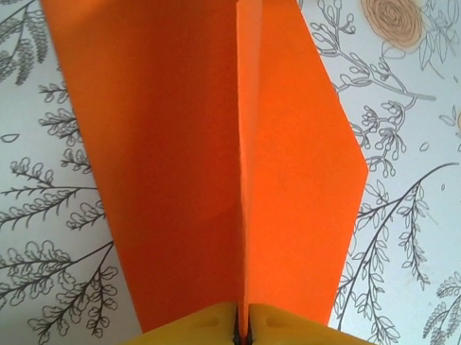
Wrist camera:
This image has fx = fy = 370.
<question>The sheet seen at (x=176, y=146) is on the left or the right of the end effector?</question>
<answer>Left.</answer>
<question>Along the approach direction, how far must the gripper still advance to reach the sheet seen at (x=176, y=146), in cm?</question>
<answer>4.0 cm.</answer>
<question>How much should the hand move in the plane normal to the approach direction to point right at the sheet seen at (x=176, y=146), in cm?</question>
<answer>2.1 cm to the left, 3.2 cm up.</answer>
